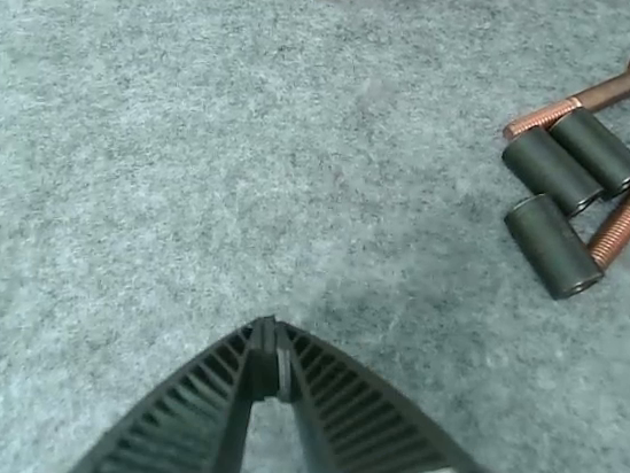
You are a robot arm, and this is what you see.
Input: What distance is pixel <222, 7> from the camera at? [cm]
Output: I'd say 25 cm.
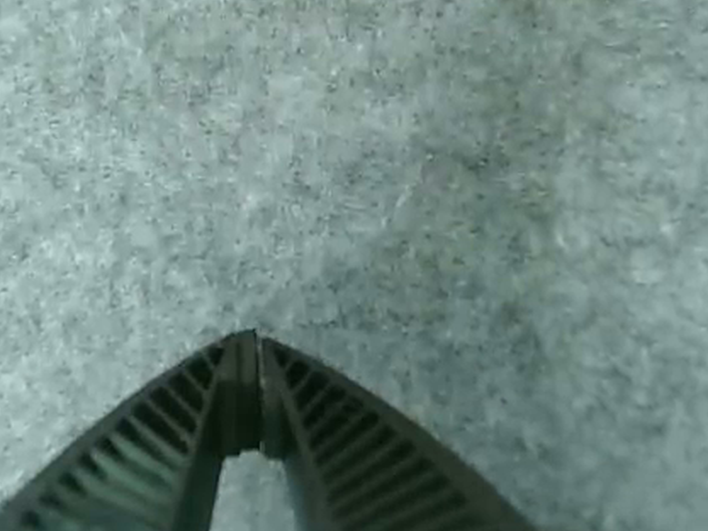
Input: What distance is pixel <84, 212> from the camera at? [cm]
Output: I'd say 16 cm.
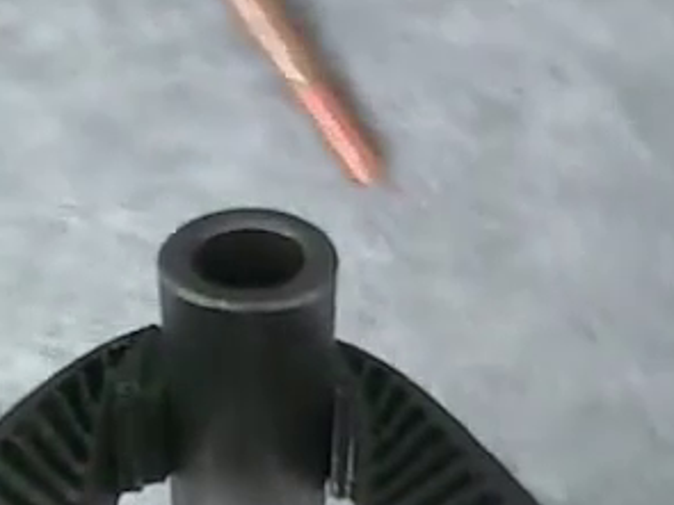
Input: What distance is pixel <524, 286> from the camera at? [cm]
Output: I'd say 25 cm.
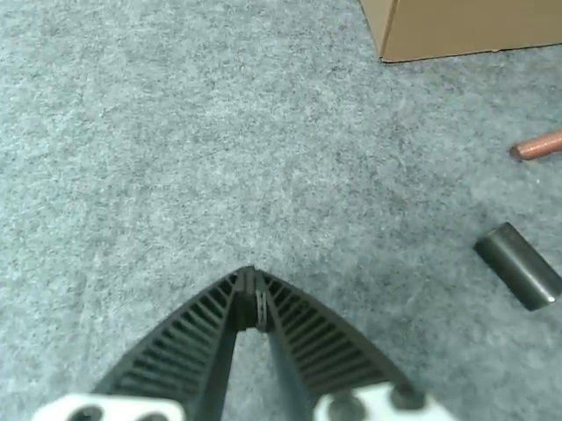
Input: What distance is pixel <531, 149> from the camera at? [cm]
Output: I'd say 19 cm.
